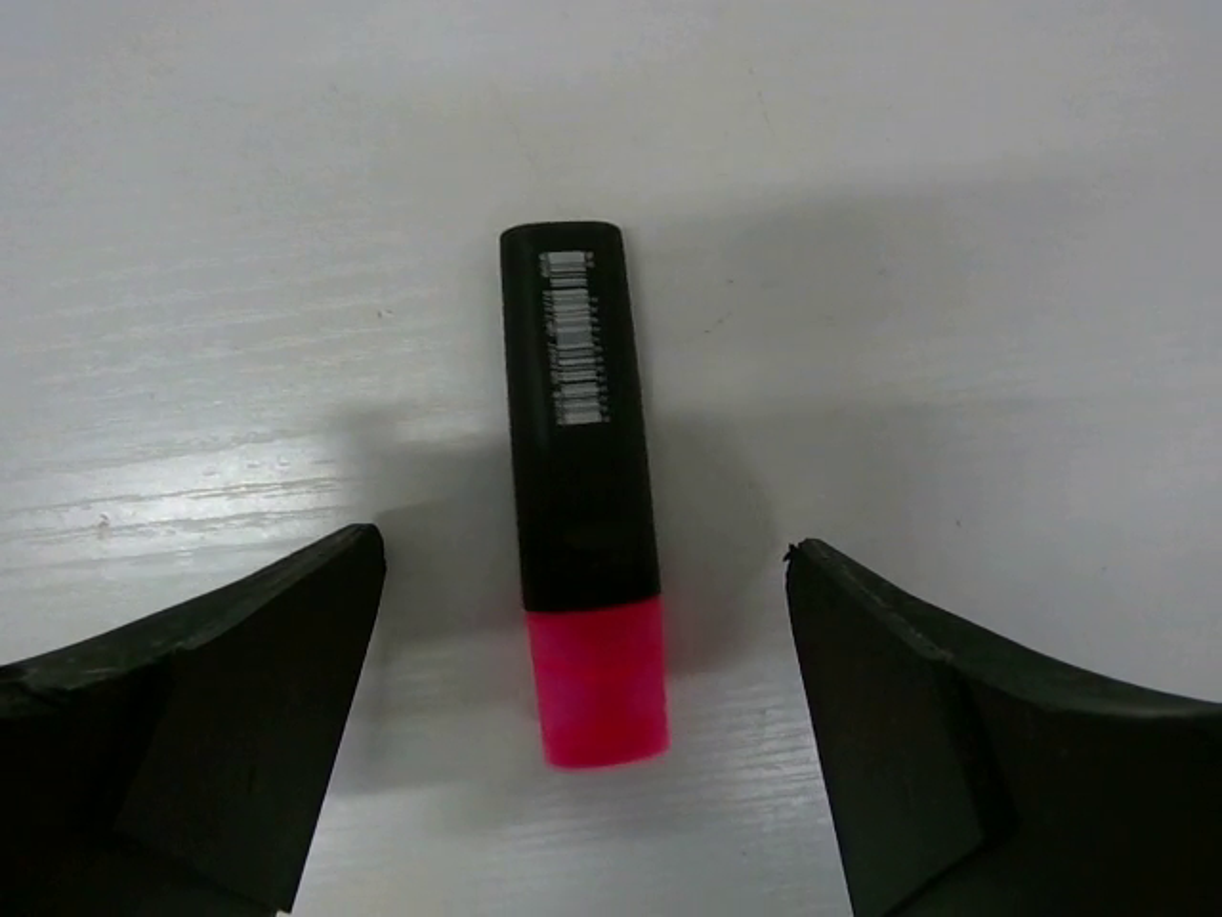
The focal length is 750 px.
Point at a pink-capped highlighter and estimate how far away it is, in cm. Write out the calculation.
Position in the image: (587, 545)
Edges: (555, 224), (608, 764)
Span in pixels = sqrt((608 - 555)^2 + (764 - 224)^2) = 543 px
True span ≈ 10.4 cm
Depth = focal length * true span / span in pixels = 750 * 10.4 / 543 = 14.4 cm
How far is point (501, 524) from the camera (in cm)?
15.5
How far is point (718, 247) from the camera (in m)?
0.155
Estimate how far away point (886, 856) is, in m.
0.095
